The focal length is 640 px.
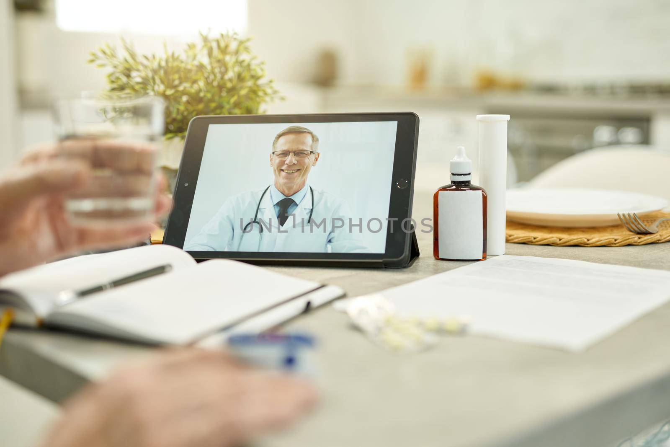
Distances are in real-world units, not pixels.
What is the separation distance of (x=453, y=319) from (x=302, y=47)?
484 cm

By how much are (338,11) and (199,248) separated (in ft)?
15.8

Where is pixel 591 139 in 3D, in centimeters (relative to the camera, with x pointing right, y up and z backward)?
(139, 46, -349)

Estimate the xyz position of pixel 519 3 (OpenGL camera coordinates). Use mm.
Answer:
(1205, 1432, -4195)

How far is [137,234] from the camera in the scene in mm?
708

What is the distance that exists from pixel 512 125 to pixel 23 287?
354 cm

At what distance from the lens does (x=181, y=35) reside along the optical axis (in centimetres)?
454

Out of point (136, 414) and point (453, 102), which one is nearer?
point (136, 414)

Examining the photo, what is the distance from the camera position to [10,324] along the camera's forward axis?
23.9 inches

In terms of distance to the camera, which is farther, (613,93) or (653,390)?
(613,93)

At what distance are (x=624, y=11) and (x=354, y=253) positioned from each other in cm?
347

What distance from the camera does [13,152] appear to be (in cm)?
342

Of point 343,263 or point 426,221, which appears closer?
point 343,263

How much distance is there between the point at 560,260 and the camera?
855 millimetres

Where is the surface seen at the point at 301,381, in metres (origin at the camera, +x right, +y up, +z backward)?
(-0.02, -0.11, -0.43)

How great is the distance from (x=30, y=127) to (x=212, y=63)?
2.77 metres

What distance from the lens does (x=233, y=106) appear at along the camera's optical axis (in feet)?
3.83

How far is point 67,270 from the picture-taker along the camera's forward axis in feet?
2.25

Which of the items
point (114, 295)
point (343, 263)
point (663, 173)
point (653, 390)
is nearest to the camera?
point (653, 390)

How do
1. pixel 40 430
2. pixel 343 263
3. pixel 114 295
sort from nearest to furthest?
1. pixel 114 295
2. pixel 343 263
3. pixel 40 430

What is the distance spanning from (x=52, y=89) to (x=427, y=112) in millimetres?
2363

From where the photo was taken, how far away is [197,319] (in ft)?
1.84

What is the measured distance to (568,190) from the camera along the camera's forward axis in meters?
1.30
